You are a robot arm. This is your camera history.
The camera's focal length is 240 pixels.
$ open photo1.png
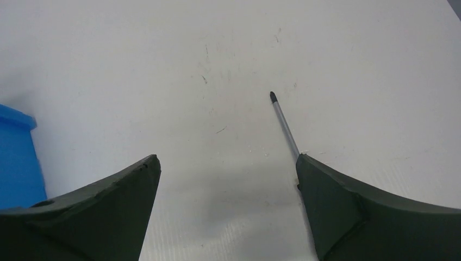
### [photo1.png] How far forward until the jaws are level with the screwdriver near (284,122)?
about 8.6 centimeters

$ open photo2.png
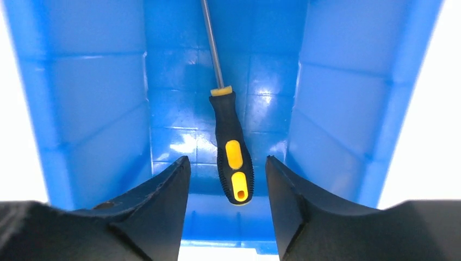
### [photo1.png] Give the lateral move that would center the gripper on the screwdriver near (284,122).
5.8 centimeters right

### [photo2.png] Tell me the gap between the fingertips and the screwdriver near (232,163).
about 3.7 centimeters

